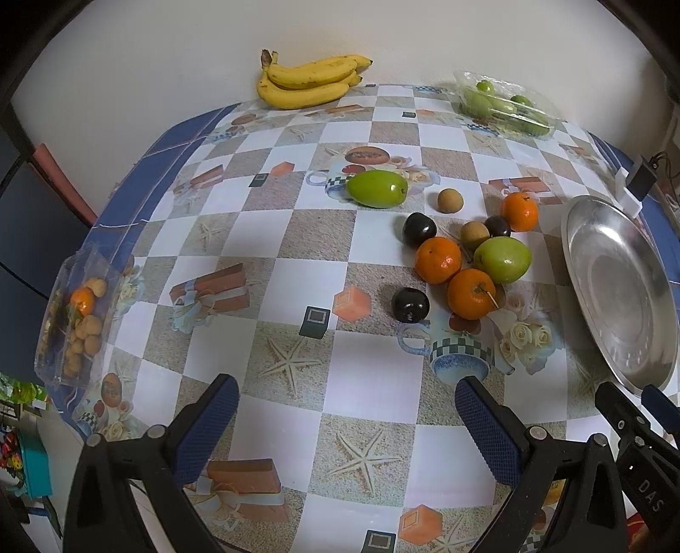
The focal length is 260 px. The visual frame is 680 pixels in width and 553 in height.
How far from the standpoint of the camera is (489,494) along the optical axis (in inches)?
5.00

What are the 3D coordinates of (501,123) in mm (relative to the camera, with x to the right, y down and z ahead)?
(261, -293, 301)

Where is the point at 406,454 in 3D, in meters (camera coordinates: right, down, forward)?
(0.042, 0.106, 0.153)

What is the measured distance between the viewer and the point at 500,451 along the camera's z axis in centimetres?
6.4

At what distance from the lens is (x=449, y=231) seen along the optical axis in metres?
0.225

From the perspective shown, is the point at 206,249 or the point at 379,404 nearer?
the point at 379,404

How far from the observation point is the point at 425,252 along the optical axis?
0.616 feet

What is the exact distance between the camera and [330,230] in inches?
9.46

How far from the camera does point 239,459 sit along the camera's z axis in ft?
0.530

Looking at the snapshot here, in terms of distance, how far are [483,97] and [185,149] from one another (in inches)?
21.55

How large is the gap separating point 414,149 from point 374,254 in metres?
0.171

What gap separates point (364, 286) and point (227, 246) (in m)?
0.152

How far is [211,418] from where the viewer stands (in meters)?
0.079

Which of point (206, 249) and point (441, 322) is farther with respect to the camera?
point (206, 249)

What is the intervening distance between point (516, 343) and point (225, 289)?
25.9 centimetres

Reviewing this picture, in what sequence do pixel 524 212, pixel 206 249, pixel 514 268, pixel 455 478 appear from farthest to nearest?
pixel 206 249
pixel 524 212
pixel 514 268
pixel 455 478

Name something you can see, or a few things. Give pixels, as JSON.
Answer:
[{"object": "orange", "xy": [82, 300]}]

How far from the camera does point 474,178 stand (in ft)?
0.822
